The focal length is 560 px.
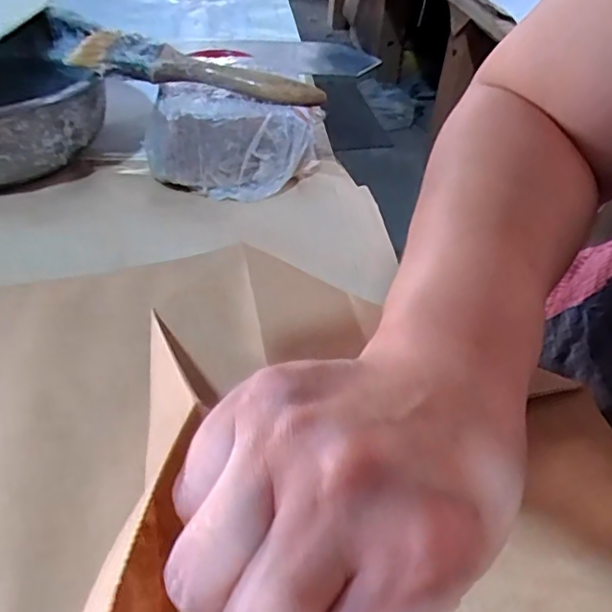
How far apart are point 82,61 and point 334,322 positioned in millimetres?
280

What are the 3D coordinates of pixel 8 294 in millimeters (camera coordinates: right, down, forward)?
(-167, -7, 313)

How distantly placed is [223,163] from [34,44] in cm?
24.4

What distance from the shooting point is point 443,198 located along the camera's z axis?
24.6 centimetres

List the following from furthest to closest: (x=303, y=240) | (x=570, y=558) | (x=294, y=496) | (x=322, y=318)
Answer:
1. (x=303, y=240)
2. (x=322, y=318)
3. (x=570, y=558)
4. (x=294, y=496)

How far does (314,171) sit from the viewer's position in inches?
18.29

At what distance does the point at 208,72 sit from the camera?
0.409 metres

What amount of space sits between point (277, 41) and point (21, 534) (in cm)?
66.4

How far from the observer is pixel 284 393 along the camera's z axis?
0.465 ft

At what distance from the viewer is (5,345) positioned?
0.919ft

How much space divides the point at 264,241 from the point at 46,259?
0.468 ft

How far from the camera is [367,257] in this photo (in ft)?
1.240

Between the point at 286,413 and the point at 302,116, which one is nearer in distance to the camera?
the point at 286,413

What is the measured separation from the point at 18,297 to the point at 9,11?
399mm

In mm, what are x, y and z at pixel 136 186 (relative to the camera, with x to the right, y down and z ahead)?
(-131, -92, 432)

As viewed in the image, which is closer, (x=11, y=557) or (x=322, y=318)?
(x=11, y=557)

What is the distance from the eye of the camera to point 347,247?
38.3 centimetres

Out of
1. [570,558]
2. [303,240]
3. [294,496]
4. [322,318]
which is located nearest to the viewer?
[294,496]

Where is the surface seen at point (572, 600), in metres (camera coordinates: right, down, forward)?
(0.089, 0.098, 0.186)

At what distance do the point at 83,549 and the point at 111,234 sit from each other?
0.743 ft

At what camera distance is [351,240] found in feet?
1.267

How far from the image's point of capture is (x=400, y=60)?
84.23 inches
